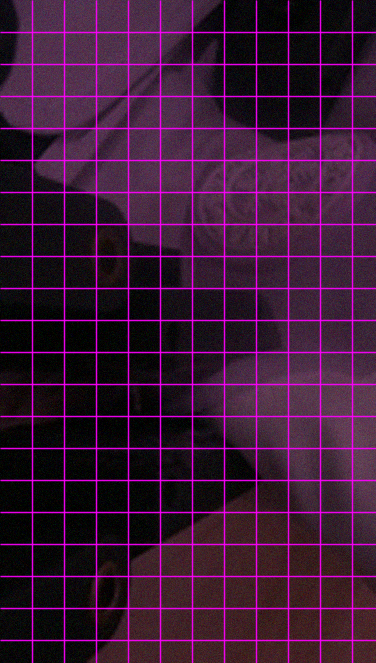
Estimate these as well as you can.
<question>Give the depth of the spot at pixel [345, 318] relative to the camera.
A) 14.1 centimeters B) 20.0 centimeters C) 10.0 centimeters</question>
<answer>C</answer>
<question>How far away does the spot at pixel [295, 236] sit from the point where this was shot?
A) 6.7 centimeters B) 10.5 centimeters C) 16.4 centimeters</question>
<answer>B</answer>
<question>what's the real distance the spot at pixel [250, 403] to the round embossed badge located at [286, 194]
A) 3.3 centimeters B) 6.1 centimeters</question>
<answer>A</answer>
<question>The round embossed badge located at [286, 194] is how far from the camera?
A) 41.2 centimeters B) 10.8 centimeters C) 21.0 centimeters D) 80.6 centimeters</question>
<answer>B</answer>
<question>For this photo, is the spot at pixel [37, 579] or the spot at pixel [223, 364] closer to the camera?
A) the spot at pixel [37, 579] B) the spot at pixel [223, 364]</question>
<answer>A</answer>
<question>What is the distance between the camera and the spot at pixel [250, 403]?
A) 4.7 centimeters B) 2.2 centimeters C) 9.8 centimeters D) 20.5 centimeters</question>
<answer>C</answer>
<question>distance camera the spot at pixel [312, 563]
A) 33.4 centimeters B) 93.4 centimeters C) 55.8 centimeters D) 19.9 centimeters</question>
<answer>A</answer>
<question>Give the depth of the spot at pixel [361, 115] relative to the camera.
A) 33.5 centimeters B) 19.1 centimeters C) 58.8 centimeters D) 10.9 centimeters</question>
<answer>D</answer>
